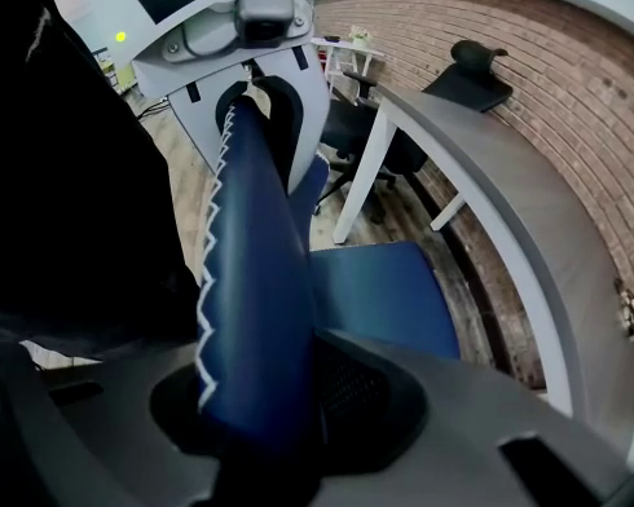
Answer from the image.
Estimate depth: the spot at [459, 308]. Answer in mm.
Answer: Its depth is about 942 mm.
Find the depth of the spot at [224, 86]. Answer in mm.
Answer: Close to 80 mm.
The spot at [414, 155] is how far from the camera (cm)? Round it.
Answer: It's 79 cm away.
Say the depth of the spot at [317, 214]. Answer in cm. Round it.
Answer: Looks like 108 cm.
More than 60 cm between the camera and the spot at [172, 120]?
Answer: yes
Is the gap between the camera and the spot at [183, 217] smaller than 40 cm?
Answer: no
